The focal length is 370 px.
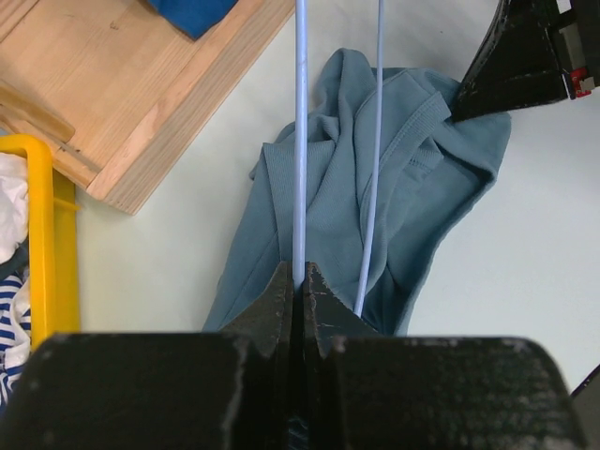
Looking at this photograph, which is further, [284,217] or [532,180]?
[532,180]

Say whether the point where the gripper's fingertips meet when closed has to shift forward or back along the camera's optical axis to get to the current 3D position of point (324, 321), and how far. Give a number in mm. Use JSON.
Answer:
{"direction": "back", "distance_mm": 64}

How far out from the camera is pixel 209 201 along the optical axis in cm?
32.6

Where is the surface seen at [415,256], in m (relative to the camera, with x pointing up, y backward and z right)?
(-0.022, -0.289, 0.089)

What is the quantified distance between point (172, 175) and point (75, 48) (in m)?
0.167

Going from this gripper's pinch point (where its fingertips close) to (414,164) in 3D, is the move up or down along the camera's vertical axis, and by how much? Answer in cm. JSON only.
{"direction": "up", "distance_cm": 6.7}

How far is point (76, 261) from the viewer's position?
0.316 meters

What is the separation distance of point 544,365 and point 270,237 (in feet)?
0.795

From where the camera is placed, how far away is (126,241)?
1.059ft

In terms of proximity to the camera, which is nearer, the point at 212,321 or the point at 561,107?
the point at 212,321

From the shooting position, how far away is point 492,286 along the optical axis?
0.302 m

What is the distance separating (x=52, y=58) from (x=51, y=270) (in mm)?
225

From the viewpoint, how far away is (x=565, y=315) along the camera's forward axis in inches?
11.65

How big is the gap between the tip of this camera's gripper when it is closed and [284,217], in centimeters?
12.1

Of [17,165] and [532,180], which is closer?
[17,165]

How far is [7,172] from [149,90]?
13.9cm

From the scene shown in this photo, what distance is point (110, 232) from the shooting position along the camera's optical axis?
325 millimetres

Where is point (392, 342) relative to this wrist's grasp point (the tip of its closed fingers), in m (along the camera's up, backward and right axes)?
(0.007, 0.115, 0.010)

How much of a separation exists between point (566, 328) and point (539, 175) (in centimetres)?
13.0

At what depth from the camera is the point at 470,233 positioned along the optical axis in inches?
12.23

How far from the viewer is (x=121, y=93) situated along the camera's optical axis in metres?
0.344

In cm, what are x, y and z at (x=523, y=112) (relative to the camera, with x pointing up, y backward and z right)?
(10.5, -32.9, 20.0)

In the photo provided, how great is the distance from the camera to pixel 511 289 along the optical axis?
0.988 ft

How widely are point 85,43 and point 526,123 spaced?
0.424 m

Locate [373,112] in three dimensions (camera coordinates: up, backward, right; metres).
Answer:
(0.087, -0.274, 0.053)
